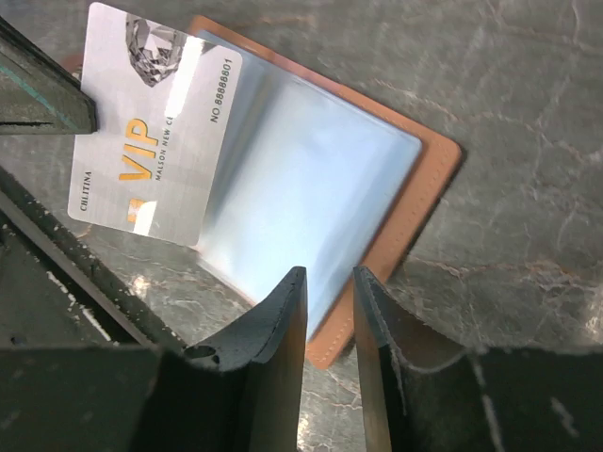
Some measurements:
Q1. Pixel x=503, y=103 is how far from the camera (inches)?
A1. 5.4in.

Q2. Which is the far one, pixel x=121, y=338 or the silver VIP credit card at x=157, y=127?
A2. Pixel x=121, y=338.

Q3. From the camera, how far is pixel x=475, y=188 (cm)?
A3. 14.1cm.

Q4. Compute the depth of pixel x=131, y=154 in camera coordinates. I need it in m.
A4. 0.165m.

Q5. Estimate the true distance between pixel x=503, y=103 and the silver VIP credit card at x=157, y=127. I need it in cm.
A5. 12.9cm.

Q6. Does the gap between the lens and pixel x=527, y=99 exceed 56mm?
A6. Yes.

